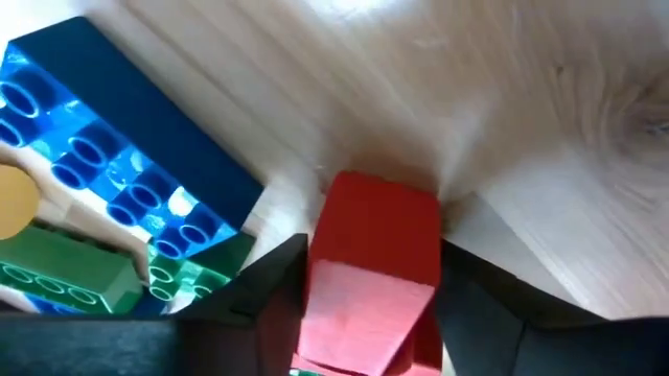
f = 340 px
To focus on the small blue block at (85, 110) instead of the green brick at (199, 275), should a photographer set the lens nearer or farther? Answer in JSON.
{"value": "nearer"}
If the small blue block at (85, 110) were shoved sideways into the red block at (374, 272), which side of the small blue block at (85, 110) would take the hit, right or left, as the camera sees it? Answer in JSON.
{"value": "right"}
Quick one: tapping the red block at (374, 272) to move it nearer the green brick at (199, 275). right or left side, as seen in the image? Answer in JSON.
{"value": "right"}
If I exchange the positions of the small blue block at (85, 110) and the green brick at (199, 275), which way does the small blue block at (85, 110) travel in this photo, right or left? Answer in JSON.
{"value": "right"}
Would the green brick at (199, 275) need a longer hook than the red block at (374, 272) to pull it in to the camera? Answer in JSON.
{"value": "yes"}
